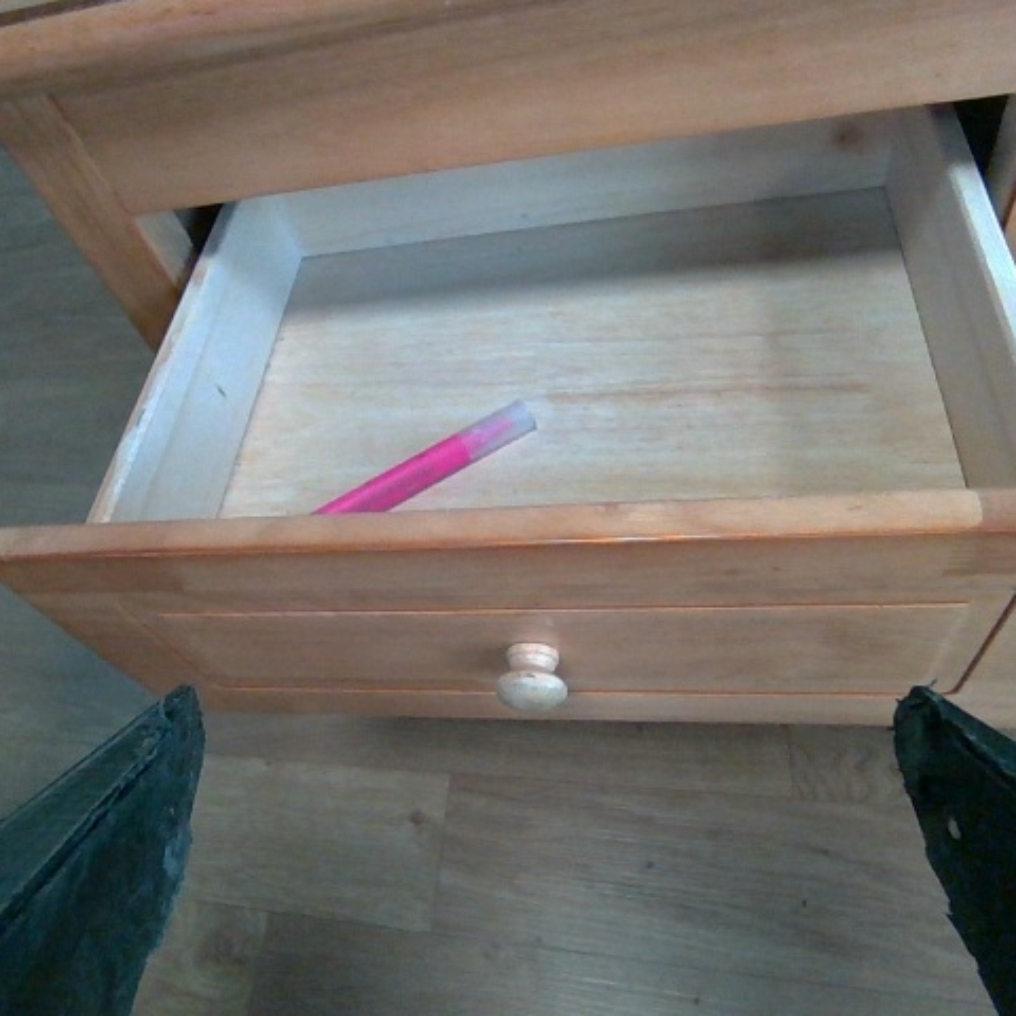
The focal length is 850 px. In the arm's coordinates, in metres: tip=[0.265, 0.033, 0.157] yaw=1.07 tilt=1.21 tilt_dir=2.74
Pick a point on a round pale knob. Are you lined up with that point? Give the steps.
Round pale knob: at (530, 688)
Going straight down, the gripper lands: below the image
Error right in the image ≈ -0.027 m
Error up in the image ≈ 0.087 m
Image right, in the arm's axes = (cos(yaw), sin(yaw)) = (cos(1.07), sin(1.07)) = (0.480, 0.877)
Image up, in the arm's axes = (-sin(yaw), cos(yaw)) = (-0.877, 0.480)
Move = error right · image right + error up · image up = -0.027 · (0.480, 0.877) + 0.087 · (-0.877, 0.480) = (-0.089, 0.018) m
Target = tip + move = (0.265, 0.033) + (-0.089, 0.018) = (0.176, 0.051) m
Distance to move = √((-0.089)² + 0.018²) = 0.091 m
Lined up (within 0.02 m)? 0.091 ≥ 0.02, so no
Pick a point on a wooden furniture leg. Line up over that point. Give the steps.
Wooden furniture leg: at (138, 255)
Going straight down, the gripper lands: below the image
Error right in the image ≈ -0.197 m
Error up in the image ≈ 0.306 m
Image right, in the arm's axes = (cos(yaw), sin(yaw)) = (cos(1.07), sin(1.07)) = (0.480, 0.877)
Image up, in the arm's axes = (-sin(yaw), cos(yaw)) = (-0.877, 0.480)
Move = error right · image right + error up · image up = -0.197 · (0.480, 0.877) + 0.306 · (-0.877, 0.480) = (-0.363, -0.026) m
Target = tip + move = (0.265, 0.033) + (-0.363, -0.026) = (-0.098, 0.007) m
Distance to move = √((-0.363)² + (-0.026)²) = 0.364 m
Already lined up (within 0.02 m)? 0.364 ≥ 0.02, so no
